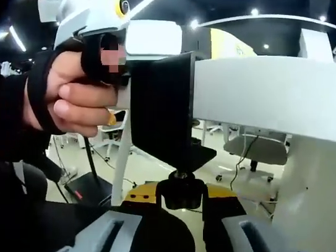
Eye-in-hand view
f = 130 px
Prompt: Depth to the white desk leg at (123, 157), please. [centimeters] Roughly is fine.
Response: Roughly 67cm.

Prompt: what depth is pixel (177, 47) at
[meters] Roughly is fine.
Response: The depth is 0.06m.

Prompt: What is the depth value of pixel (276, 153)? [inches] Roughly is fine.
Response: Approximately 25in.

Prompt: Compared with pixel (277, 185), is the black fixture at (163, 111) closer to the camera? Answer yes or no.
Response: yes

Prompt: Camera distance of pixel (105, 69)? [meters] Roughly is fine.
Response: It's 0.07m away.

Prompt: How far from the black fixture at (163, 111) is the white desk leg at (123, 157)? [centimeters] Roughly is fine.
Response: It comes to 68cm.

